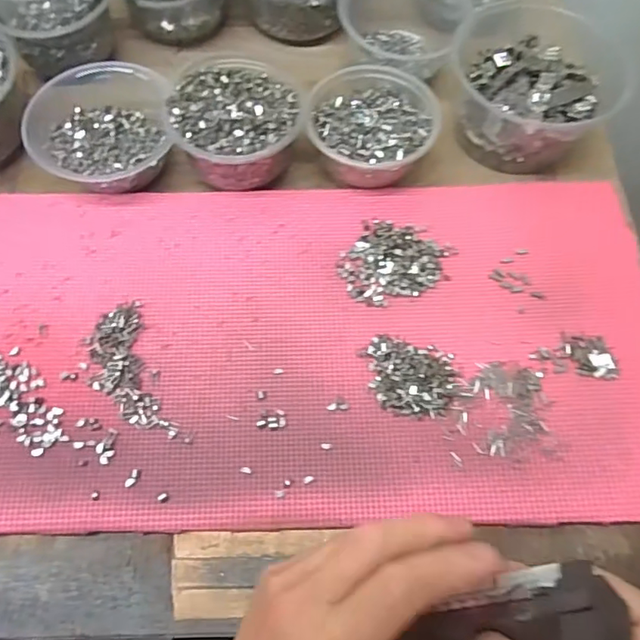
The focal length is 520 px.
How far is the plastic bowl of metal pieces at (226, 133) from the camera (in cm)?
43.2
